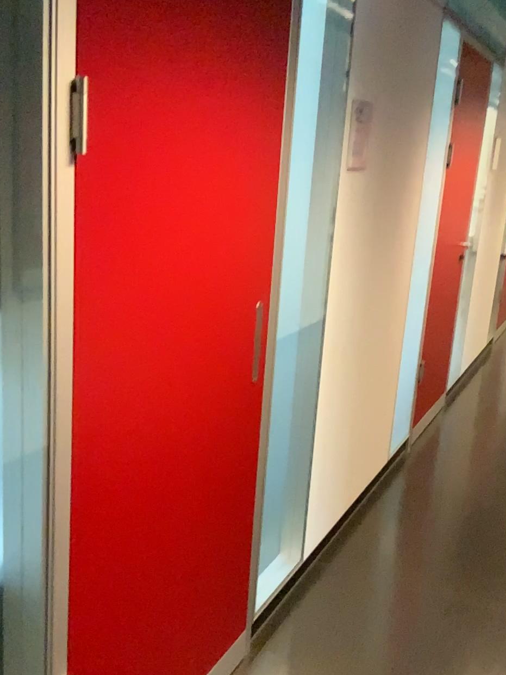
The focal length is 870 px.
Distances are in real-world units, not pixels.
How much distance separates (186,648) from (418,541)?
157cm

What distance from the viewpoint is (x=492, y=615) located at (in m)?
3.01

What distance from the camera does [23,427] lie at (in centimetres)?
156

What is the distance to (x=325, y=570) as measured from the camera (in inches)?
129

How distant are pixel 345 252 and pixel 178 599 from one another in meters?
1.43

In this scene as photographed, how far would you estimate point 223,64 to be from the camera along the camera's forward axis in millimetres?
1962

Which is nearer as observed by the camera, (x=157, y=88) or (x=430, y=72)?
(x=157, y=88)

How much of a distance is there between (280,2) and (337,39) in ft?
2.05

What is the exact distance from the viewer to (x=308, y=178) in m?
2.85

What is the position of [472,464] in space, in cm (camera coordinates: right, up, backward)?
(117, -68, -456)

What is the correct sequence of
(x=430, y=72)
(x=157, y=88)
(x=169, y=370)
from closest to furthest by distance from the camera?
(x=157, y=88)
(x=169, y=370)
(x=430, y=72)

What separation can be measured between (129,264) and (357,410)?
1.96 metres

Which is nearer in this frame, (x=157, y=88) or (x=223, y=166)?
(x=157, y=88)

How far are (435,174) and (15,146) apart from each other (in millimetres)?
3121

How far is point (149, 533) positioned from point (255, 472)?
0.66 m

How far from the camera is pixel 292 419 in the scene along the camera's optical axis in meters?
2.90

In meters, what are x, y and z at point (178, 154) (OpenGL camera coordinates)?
(-0.15, 0.38, -1.83)

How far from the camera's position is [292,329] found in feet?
9.39

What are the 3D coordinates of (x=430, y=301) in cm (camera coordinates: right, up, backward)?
(96, 20, -466)

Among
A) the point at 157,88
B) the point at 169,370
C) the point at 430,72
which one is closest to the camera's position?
the point at 157,88

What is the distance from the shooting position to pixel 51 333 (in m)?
1.52

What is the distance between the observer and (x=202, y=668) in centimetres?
240

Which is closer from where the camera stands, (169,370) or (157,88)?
(157,88)
